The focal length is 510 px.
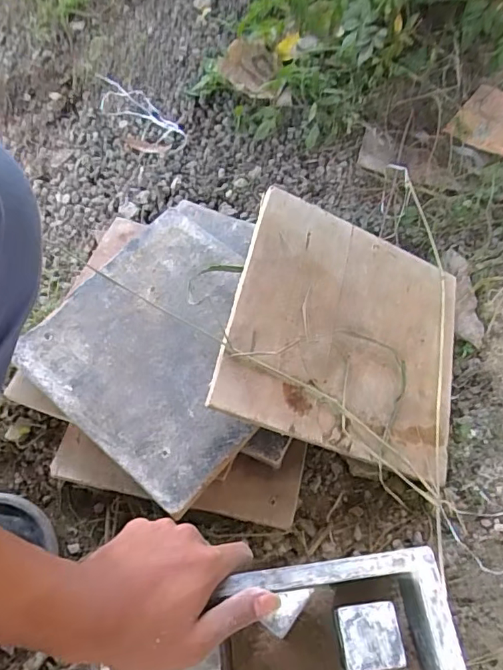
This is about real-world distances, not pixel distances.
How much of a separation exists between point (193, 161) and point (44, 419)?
15.53 inches

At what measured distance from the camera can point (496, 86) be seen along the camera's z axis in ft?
2.35

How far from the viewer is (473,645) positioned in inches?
17.36

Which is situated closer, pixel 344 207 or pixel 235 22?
pixel 344 207

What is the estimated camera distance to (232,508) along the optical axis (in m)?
0.49

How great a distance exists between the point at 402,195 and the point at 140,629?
56.0 centimetres

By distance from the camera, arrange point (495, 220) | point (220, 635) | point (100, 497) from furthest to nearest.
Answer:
point (495, 220) > point (100, 497) > point (220, 635)

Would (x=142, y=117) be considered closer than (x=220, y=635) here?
No

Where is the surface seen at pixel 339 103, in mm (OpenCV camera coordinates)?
(124, -325, 708)

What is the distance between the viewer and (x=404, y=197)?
0.65 m

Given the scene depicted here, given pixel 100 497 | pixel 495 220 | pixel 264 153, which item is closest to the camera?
pixel 100 497

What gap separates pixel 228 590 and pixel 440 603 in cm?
14.3

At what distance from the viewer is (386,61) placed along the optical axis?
696mm

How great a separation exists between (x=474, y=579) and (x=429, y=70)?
612mm

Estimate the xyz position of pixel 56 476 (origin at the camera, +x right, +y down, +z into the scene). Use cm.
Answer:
(-19.7, 14.3, 51.1)

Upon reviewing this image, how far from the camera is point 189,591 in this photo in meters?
0.33

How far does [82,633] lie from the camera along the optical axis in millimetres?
294

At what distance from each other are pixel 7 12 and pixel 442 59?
2.229 feet

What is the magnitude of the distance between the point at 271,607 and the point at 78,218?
0.53m

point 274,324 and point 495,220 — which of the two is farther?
point 495,220

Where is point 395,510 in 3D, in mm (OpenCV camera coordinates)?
(143, 174, 500)

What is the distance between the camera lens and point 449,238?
62.7 centimetres

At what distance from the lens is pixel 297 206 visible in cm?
52.4
